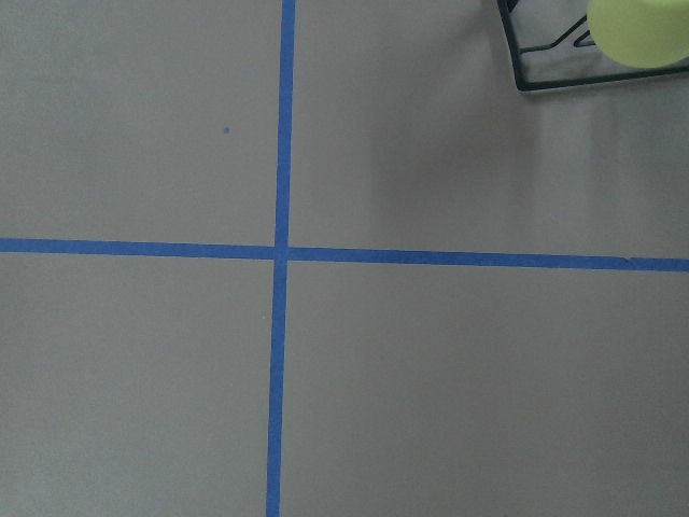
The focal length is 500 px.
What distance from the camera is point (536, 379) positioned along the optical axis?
38.7 centimetres

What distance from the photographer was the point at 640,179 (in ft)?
1.286

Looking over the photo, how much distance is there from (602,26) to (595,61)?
0.108 metres

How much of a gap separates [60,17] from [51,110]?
0.071 m

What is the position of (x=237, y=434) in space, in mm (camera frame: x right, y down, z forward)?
(-81, 131, 376)

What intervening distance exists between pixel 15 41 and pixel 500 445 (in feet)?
1.569

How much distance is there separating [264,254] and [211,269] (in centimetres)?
4.1

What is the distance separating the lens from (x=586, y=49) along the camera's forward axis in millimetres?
389

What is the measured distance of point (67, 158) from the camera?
373 mm

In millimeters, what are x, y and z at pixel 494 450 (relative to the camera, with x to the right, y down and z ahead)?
(116, 146, 385)

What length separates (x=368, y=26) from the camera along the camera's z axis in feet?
1.259

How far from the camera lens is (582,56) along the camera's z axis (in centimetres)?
38.9

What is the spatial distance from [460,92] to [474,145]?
0.043 metres

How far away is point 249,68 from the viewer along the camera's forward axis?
1.245ft

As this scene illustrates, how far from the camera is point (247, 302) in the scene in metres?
0.377

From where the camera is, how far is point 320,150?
38.1 cm

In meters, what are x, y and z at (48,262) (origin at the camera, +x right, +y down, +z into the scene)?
(-0.220, 0.001, 0.371)

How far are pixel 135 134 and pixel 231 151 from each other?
73 millimetres
